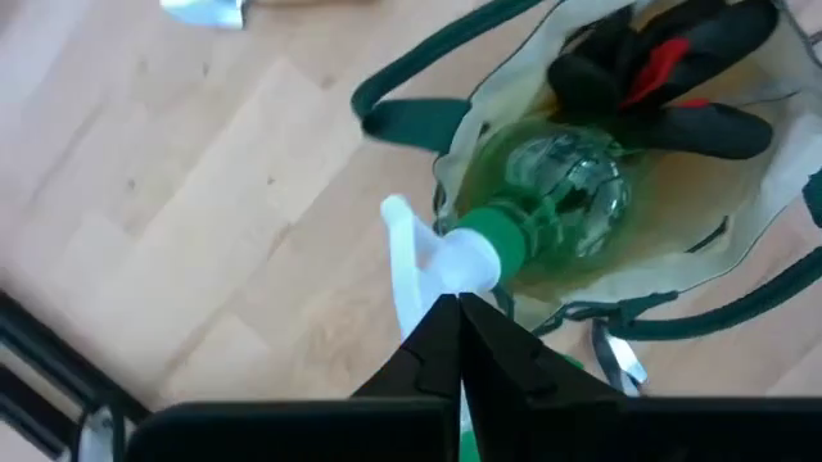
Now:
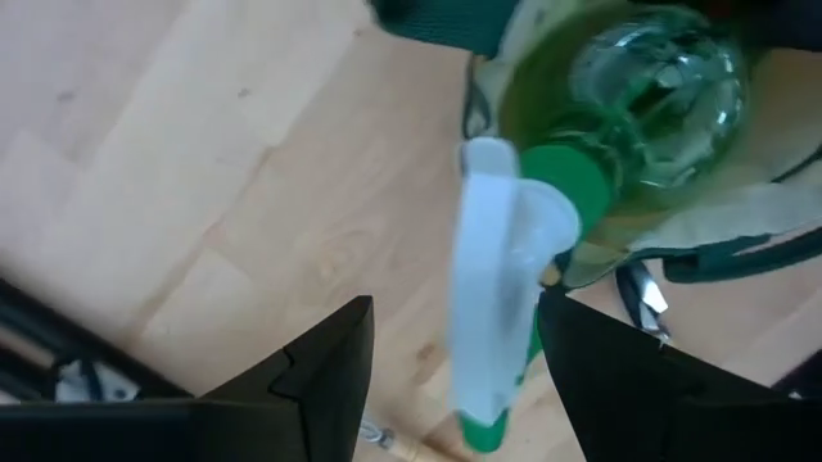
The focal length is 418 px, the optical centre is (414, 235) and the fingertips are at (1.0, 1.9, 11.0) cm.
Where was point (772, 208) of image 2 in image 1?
[682, 271]
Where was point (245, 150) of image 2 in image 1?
[267, 228]
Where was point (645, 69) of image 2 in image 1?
[557, 168]
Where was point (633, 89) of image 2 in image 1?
[549, 180]
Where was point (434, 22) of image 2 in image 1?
[404, 130]
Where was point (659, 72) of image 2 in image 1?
[567, 171]
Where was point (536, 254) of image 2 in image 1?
[461, 282]
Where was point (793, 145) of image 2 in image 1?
[701, 223]
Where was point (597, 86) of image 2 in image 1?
[522, 178]
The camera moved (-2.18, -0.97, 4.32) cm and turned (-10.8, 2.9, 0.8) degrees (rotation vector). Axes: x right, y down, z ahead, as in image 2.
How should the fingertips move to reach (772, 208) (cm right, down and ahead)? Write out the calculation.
Match in image 1: (682, 271)
Lens distortion: small
With the camera's turn undone = (682, 271) rotated by (10.8, -2.9, -0.8) degrees = (654, 189)
Shift in x = 654 - 772 = -118 px
Pixels from centre = 654 - 414 = 240 px
Depth = (focal length * move right - pixels from centre * move ahead) / shift = (418 * (-2.18) - 240 * 4.32) / (-118) = (-911.24 - 1036.8) / (-118) = -1948.04 / (-118) = 16.5 cm
Right of the camera ≈ 14.4 cm
Down from the camera ≈ -1.1 cm
Offset = (right, down, depth) - fingertips = (14.4, -1.1, 16.5) - (1.0, 1.9, 11.0) = (13.4, -3.0, 5.5) cm
Between the fingers? no
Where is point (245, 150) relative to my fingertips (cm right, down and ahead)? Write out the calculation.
Match in image 1: (267, 228)
Lens distortion: small
With the camera's turn undone = (267, 228) rotated by (10.8, -2.9, -0.8) degrees = (239, 149)
Shift in x = 239 - 245 = -6 px, too small to triangulate
Estimated depth ≈ 27.9 cm
Right of the camera = (x - centre x) * depth / focal length = (245 - 414) * 27.9 / 418 = -11.3 cm
Down from the camera = (y - centre y) * depth / focal length = (150 - 235) * 27.9 / 418 = -5.7 cm
Offset = (right, down, depth) - fingertips = (-11.3, -5.7, 27.9) - (1.0, 1.9, 11.0) = (-12.3, -7.6, 16.9) cm
Between the fingers? no
